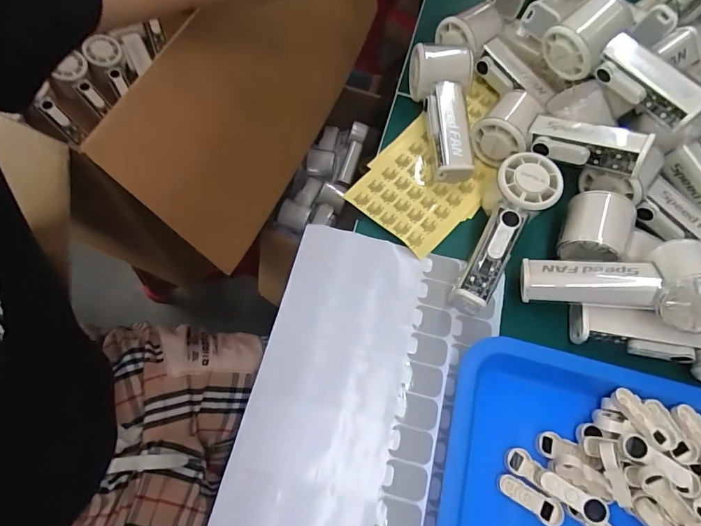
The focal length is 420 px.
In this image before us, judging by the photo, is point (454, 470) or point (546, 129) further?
point (546, 129)

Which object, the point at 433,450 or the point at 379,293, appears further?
the point at 379,293

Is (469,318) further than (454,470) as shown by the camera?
Yes

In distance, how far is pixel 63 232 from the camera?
365mm

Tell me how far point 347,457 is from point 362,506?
0.114 ft

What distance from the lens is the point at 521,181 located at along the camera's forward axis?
0.374m

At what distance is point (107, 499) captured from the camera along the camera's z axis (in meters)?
0.435

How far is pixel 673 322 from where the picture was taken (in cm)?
33.5

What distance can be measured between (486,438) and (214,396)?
0.345m

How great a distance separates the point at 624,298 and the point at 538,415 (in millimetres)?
119

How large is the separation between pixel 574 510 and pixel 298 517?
207mm

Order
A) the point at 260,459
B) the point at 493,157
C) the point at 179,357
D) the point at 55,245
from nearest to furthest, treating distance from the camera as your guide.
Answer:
1. the point at 260,459
2. the point at 55,245
3. the point at 493,157
4. the point at 179,357

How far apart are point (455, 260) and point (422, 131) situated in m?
0.151

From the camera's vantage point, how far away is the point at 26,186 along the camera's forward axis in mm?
333

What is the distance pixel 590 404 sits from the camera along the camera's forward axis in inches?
13.84

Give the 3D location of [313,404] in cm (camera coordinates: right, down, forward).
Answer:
(-3.0, 11.7, 34.7)

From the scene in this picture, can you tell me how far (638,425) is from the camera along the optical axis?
1.055 ft

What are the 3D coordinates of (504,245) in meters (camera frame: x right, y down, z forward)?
(0.133, -0.015, 0.360)

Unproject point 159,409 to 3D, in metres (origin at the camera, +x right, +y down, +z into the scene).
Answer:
(-0.219, 0.168, 0.482)

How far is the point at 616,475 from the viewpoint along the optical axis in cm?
30.8

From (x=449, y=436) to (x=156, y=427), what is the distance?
328mm

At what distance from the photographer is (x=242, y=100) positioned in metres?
0.432

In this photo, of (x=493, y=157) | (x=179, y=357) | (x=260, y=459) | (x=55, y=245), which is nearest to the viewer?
(x=260, y=459)
